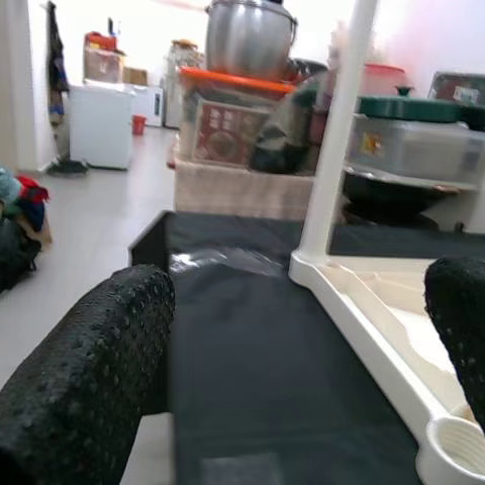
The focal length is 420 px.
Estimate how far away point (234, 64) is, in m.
1.110
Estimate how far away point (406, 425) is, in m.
0.324
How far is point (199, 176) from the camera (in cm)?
112.0
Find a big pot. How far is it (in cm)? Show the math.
Position in the image: (249, 41)
Endpoints: (206, 36), (293, 41)
Size in pixels = √((293 − 206)² + (41 − 36)²) = 87 px
Actual size ≈ 24.3 cm
Depth = focal length × actual size / size in pixels = 420 × 24.3 / 87 = 117.3 cm
